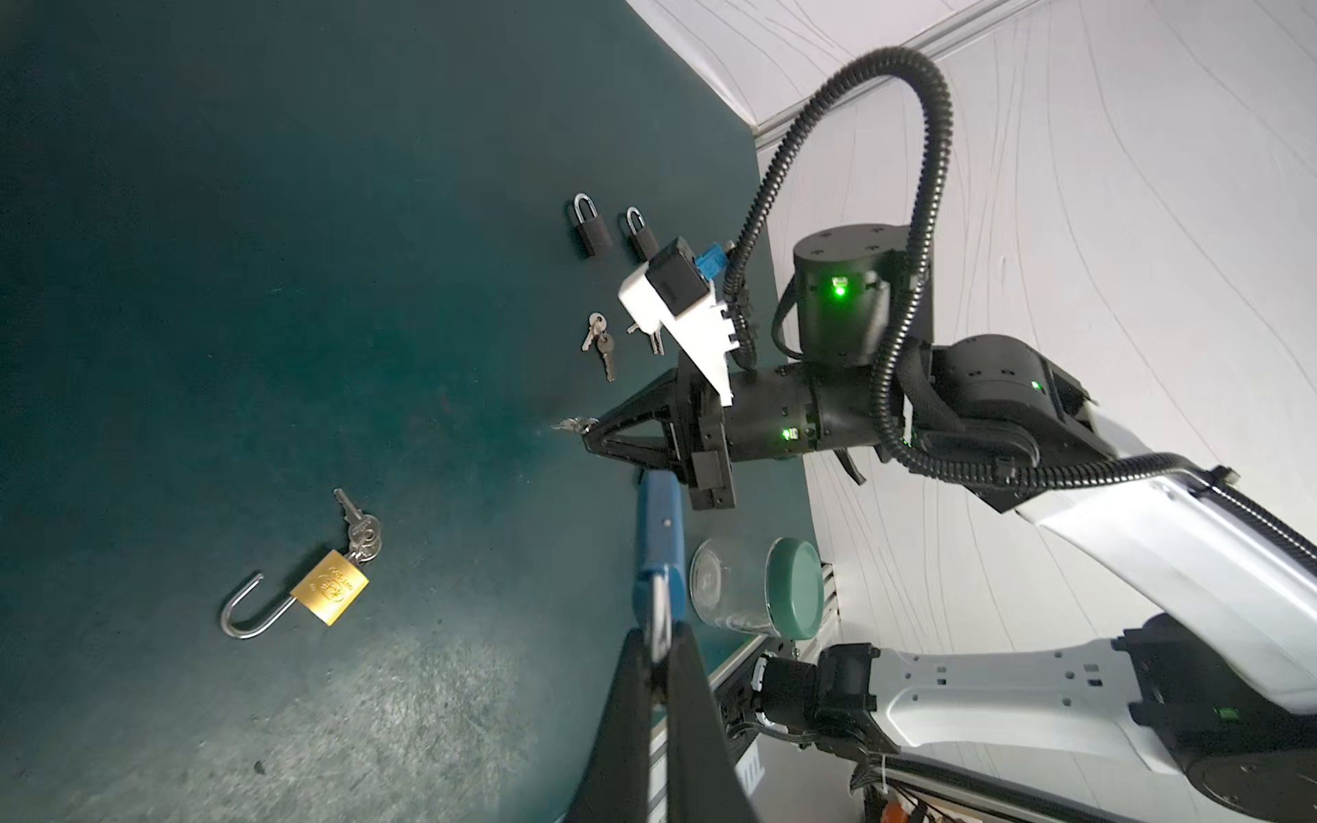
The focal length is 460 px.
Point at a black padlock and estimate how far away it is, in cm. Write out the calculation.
Pixel: (592, 230)
Opposite edges: (576, 195), (601, 251)
Size in pixels = √((601 − 576)² + (251 − 195)²) = 61 px
Real size ≈ 5.3 cm
Depth = focal length × real size / size in pixels = 460 × 5.3 / 61 = 40.0 cm
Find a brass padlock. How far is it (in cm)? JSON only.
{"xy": [335, 581], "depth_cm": 22.9}
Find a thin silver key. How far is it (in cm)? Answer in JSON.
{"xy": [606, 338], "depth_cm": 42.3}
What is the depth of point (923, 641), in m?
0.71
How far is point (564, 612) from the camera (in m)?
0.35
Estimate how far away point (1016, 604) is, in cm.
64.0
